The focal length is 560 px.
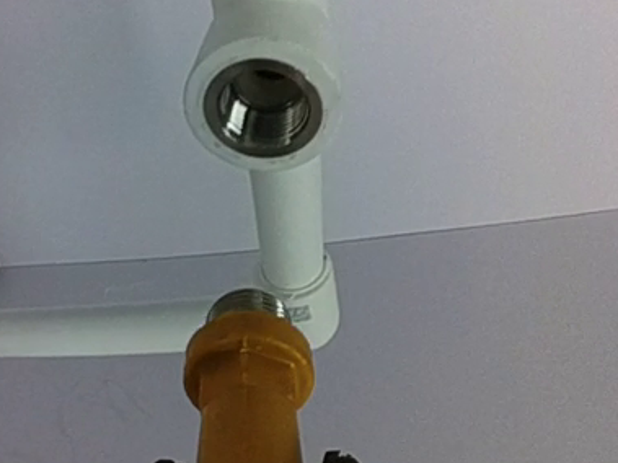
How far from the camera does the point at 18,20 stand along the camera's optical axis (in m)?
0.465

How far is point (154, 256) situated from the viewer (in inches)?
25.70

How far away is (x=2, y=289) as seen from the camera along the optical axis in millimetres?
616

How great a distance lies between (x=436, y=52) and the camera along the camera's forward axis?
525 mm

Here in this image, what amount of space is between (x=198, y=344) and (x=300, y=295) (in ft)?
0.362

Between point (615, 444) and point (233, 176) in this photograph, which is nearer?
point (615, 444)

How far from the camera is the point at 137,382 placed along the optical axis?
51.1 cm

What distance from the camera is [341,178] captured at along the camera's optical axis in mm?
606

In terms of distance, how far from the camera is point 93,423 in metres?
0.473

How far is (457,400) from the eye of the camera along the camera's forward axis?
1.569 ft

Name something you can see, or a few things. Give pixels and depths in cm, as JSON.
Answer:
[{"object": "yellow faucet", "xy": [250, 462], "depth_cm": 8.5}]

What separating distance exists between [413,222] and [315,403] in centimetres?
25.8

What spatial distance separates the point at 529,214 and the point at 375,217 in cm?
19.4

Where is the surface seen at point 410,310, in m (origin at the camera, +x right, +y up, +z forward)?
(0.104, -0.081, 0.566)

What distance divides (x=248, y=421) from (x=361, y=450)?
1.267 ft

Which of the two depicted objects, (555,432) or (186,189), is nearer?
(555,432)

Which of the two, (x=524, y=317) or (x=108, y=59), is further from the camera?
(x=524, y=317)

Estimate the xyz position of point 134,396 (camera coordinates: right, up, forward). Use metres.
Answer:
(-0.162, -0.158, 0.498)
